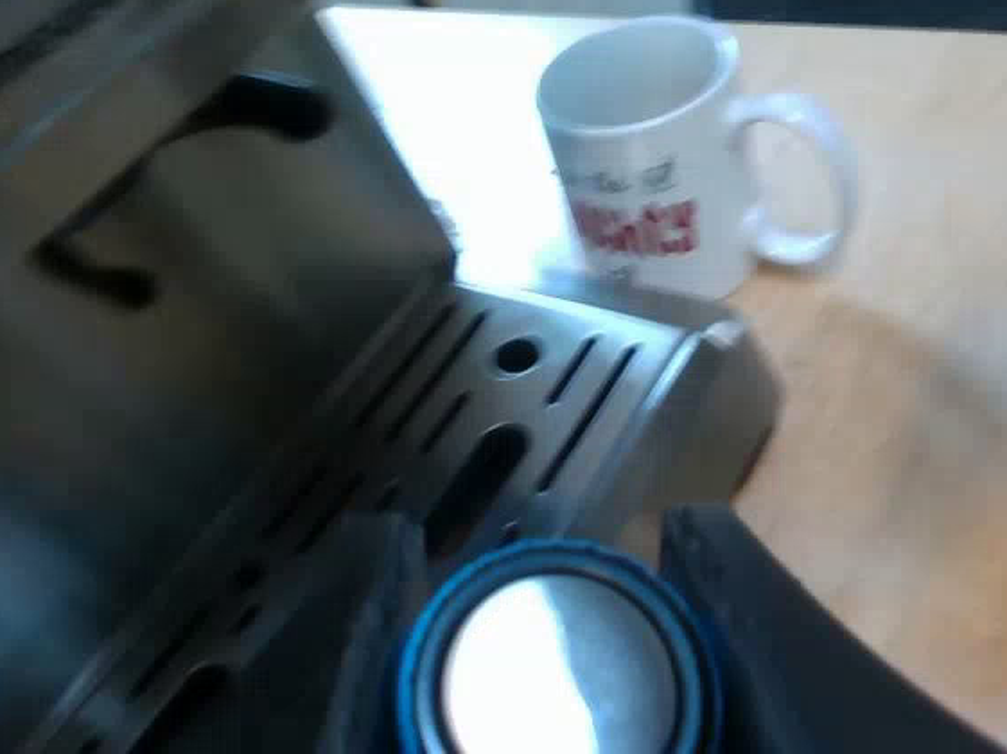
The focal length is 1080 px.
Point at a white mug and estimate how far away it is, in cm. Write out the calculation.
Location: (684, 180)
Endpoints: (660, 17), (742, 281)
Apparent span = √((742 - 660)² + (281 - 17)²) = 276 px
Real span ≈ 11.2 cm
Distance = focal length · real span / apparent span = 1080 · 11.2 / 276 = 43.8 cm
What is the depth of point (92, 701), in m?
0.324
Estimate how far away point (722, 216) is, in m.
0.428
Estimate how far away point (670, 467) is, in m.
0.339
